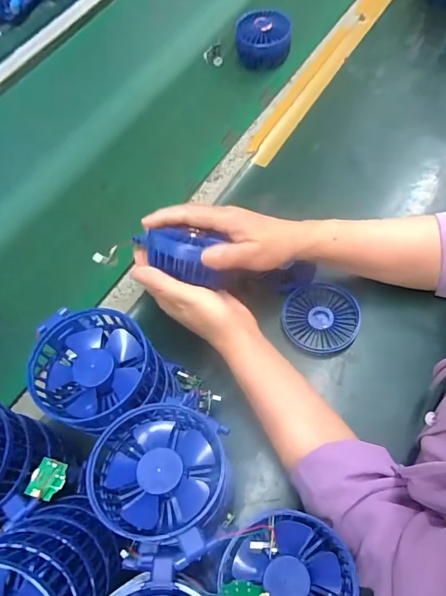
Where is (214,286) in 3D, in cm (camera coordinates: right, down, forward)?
(-0.7, -0.5, 45.6)

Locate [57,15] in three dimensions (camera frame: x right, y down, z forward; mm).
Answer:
(-277, -463, 815)

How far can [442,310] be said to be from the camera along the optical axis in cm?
45.2

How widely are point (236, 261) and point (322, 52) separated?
1.557ft

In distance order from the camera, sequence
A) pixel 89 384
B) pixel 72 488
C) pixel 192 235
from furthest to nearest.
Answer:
pixel 192 235 > pixel 72 488 > pixel 89 384

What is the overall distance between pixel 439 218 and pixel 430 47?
0.398 meters

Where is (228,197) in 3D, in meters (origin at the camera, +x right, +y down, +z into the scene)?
(0.011, -0.121, 0.560)

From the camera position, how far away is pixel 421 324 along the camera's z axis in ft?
1.475

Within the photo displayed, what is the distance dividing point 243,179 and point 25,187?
351 mm

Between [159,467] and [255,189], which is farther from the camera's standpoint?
[255,189]

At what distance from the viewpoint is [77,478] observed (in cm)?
33.9

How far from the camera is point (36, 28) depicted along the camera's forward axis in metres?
0.804

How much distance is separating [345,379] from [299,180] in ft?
0.932

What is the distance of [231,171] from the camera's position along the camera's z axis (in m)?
0.580

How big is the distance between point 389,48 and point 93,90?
0.471 meters

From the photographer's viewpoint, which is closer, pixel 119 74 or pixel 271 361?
pixel 271 361

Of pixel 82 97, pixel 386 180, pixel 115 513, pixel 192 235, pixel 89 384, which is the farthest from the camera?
pixel 82 97

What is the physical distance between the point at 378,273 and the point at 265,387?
19.4 centimetres

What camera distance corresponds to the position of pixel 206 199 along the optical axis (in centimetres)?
56.1

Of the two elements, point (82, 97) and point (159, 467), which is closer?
point (159, 467)

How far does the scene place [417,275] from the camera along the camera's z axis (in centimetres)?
43.2

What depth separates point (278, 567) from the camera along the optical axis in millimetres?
233

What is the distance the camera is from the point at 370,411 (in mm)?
405
